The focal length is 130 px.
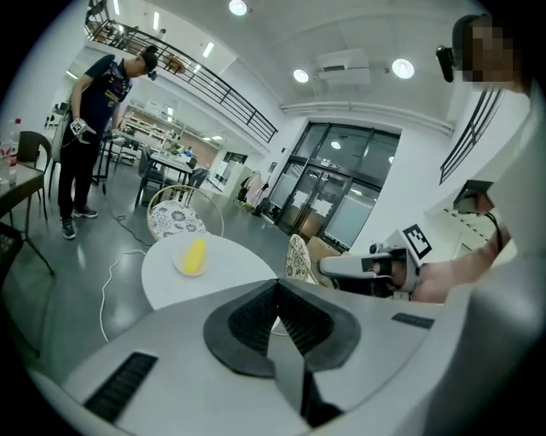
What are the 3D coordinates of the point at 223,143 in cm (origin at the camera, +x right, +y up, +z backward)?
(-237.3, 347.4, -526.9)

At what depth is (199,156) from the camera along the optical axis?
491.0cm

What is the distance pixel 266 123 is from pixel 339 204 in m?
4.442

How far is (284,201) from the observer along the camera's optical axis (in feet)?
15.698

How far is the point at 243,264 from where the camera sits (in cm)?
54.0

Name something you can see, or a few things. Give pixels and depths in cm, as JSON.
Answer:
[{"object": "table", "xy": [231, 278], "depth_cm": 42.9}, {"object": "corn", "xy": [194, 255], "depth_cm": 36.9}]

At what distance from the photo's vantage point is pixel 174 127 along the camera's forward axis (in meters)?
3.027

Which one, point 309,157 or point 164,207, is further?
point 309,157

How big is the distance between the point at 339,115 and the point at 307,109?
136.0 cm

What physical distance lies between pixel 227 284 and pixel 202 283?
8.4cm

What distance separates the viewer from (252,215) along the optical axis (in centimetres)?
454.1

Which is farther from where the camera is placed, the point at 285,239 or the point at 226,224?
the point at 285,239

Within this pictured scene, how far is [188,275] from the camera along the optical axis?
0.329m

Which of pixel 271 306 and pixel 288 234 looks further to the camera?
pixel 288 234

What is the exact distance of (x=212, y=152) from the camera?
17.135ft

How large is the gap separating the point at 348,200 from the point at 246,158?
474.4 cm

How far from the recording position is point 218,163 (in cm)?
566.2

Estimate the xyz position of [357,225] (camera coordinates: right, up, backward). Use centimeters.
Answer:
(229.4, -20.3, -326.0)
